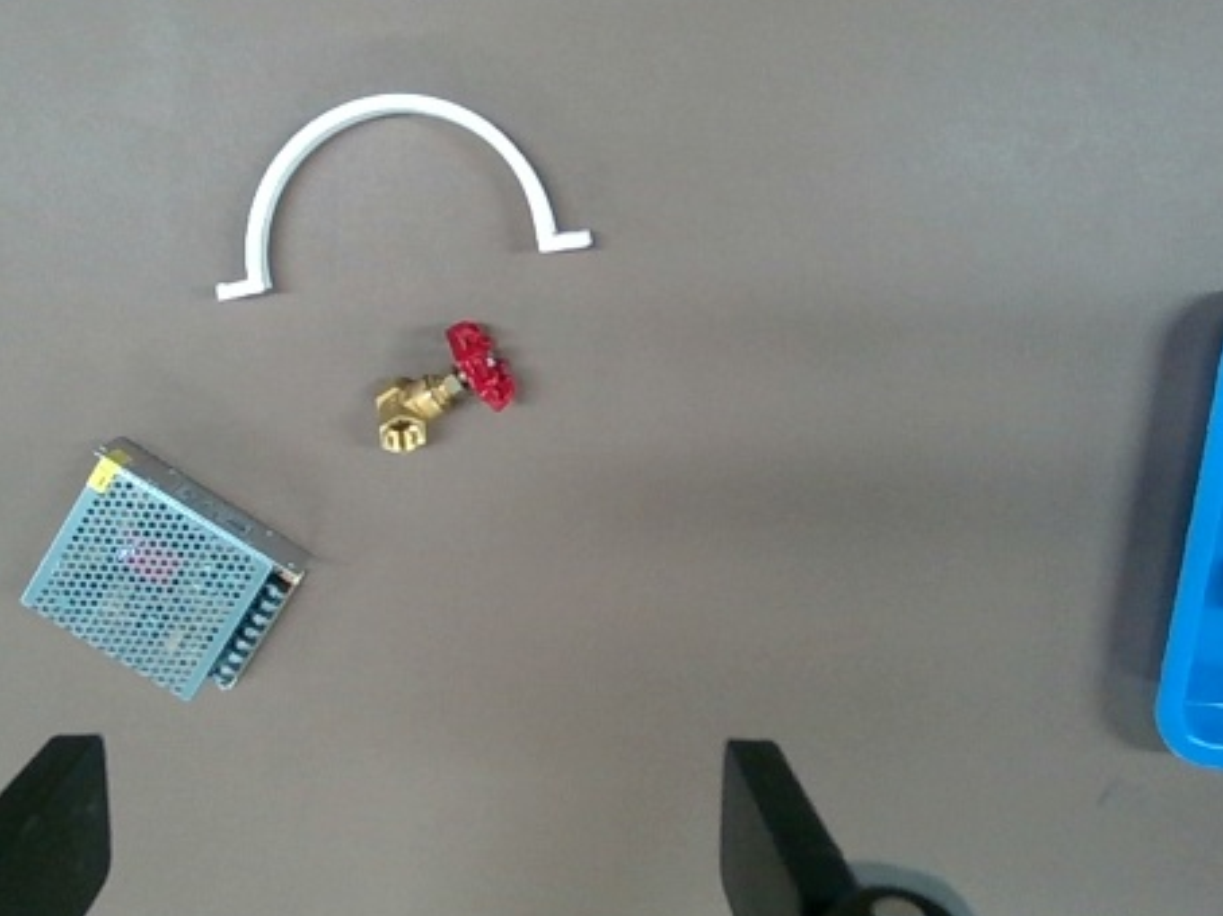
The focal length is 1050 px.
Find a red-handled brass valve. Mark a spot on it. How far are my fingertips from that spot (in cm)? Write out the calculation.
Where the fingertips would meet: at (414, 796), depth ≈ 16.4 cm
Red-handled brass valve: at (408, 402), depth ≈ 55.3 cm
Forward = object depth - fingertip depth = 55.3 - 16.4 = 38.9 cm
Right of the fingertips ≈ -2.8 cm
Down from the fingertips ≈ -6.2 cm
Total distance = sqrt(forward^2 + right^2 + down^2) = sqrt(38.9^2 + (-2.8)^2 + (-6.2)^2) = 39.5 cm
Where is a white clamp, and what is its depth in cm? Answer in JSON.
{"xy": [383, 106], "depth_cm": 54.0}
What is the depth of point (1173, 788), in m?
0.60
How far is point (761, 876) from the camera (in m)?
0.13
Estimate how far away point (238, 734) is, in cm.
62.0
